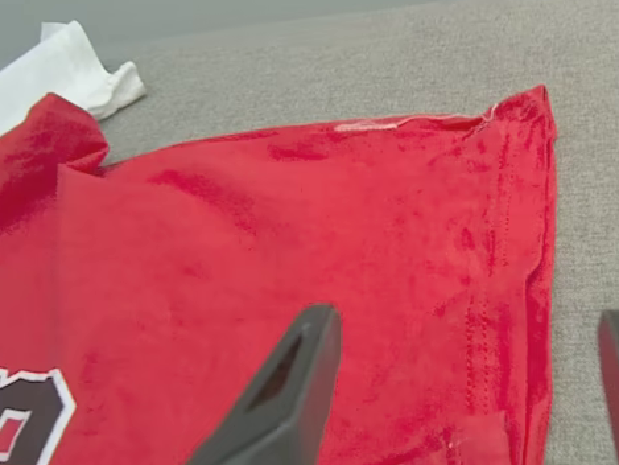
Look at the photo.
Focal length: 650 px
From this vantage point, how far off is pixel <168, 255>? In inches, please. Number only.
10.4
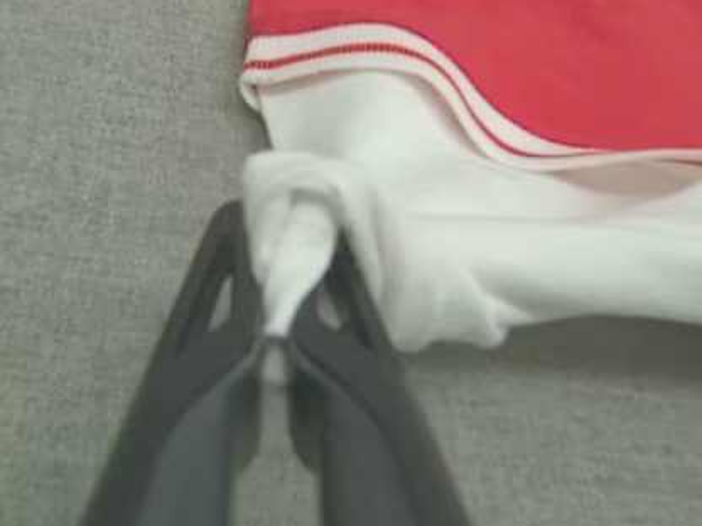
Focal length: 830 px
From this vantage point, how far off is pixel <86, 216>? In inches, please. Number only.
5.3
